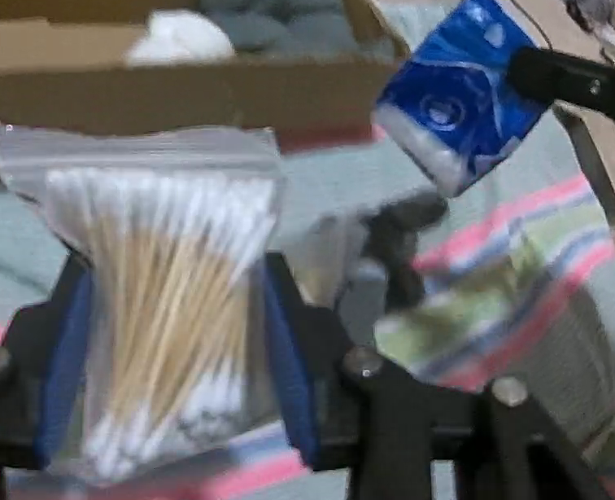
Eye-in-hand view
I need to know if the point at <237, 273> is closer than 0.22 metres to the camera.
Yes
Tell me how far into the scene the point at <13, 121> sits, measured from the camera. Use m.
About 0.179 metres
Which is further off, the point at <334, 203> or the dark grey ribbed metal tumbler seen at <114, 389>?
I don't see the dark grey ribbed metal tumbler anywhere in the frame.
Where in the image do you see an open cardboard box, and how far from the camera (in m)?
<167, 98>, 0.211 metres
